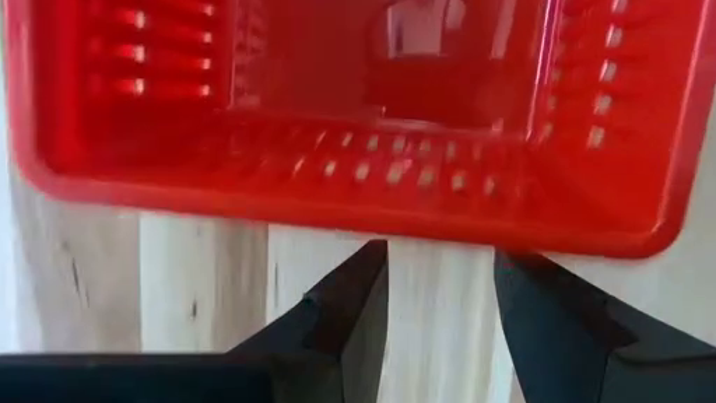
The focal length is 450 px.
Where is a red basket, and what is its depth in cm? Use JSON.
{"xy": [425, 81], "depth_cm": 14.1}
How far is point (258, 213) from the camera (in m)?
0.09
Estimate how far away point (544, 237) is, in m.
0.09
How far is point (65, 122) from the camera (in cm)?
8.5
